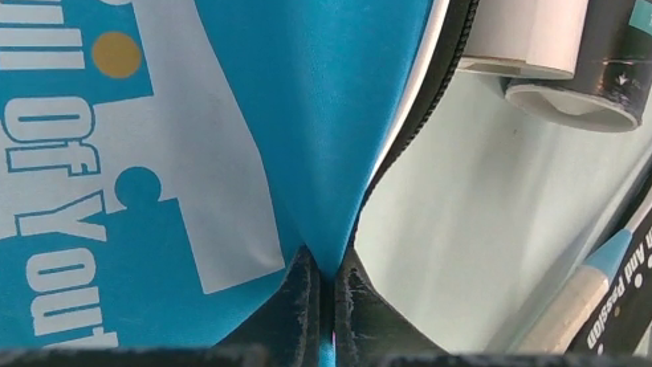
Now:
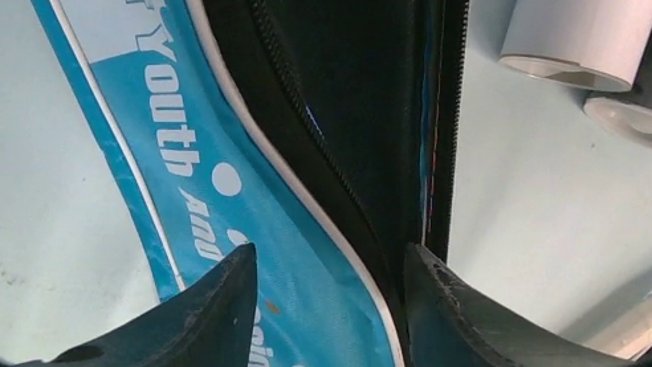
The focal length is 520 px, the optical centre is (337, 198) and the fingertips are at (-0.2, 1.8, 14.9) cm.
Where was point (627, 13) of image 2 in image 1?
out of view
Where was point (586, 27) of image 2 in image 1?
[526, 16]
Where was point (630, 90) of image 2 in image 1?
[568, 79]
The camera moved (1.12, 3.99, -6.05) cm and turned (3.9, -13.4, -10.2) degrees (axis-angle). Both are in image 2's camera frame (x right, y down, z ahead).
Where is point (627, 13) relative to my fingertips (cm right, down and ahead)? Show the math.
In image 1: out of view, so can't triangulate
Depth by eye ~ 23.7 cm
Right of the camera ~ 13.4 cm
Down from the camera ~ -8.6 cm
Offset = (right, down, depth) - fingertips = (13.4, -8.6, 23.7) - (-0.2, 1.8, 14.9) = (13.6, -10.4, 8.8) cm
If I closed now, would that point be between the fingertips? no
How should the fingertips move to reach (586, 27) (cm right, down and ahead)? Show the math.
In image 1: (526, 16)
Lens distortion: small
Corrected for the turn = (526, 16) rotated by (-3.9, 13.4, 10.2) degrees = (704, 85)
Parallax in x = 704 - 586 = 118 px
Pixels from centre = 704 - 337 = 367 px
Depth = (focal length * move right - pixels from centre * move ahead) / parallax = (520 * 1.12 - 367 * (-6.05)) / 118 = (582.4 - (-2220.35)) / 118 = 2802.75 / 118 = 23.8 cm
Right of the camera ~ 11.5 cm
Down from the camera ~ -7.9 cm
Offset = (right, down, depth) - fingertips = (11.5, -7.9, 23.8) - (-0.2, 1.8, 14.9) = (11.7, -9.7, 8.9) cm
If I closed now, would that point be between the fingertips? no
